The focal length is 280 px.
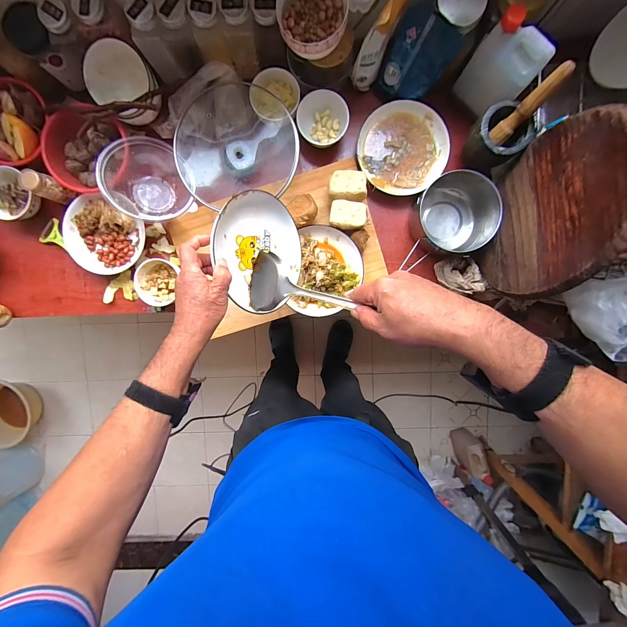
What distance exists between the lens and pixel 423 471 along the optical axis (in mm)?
1367

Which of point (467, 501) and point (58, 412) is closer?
point (467, 501)

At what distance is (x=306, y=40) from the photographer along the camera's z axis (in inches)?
20.30

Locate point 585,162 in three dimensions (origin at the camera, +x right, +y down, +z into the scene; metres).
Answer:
(0.422, -0.235, 0.432)

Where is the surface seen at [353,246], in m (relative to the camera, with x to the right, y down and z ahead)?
(0.089, -0.150, 0.622)

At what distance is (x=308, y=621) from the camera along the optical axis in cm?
19.8

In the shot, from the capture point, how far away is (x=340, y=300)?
15.00 inches

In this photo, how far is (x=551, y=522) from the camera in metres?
1.002

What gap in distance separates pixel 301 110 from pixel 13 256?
0.784 m

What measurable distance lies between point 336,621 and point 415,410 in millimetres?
1389

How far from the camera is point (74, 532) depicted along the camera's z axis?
0.251m

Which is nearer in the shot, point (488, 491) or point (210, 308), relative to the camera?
point (210, 308)

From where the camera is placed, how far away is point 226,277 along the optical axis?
1.283 ft

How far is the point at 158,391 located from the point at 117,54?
73.0 centimetres

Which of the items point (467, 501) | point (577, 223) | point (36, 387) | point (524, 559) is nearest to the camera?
point (577, 223)

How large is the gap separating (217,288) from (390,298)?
0.236m

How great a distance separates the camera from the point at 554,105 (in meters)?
0.629

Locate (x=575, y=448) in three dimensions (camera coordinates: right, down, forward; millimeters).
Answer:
(217, 112, 231)

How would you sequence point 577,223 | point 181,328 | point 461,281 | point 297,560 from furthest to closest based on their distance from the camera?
point 461,281 > point 577,223 > point 181,328 > point 297,560

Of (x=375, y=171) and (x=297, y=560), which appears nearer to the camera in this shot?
(x=297, y=560)

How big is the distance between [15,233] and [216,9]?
2.214 ft

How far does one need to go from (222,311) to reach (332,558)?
304mm

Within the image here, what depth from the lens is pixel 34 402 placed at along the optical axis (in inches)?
57.41
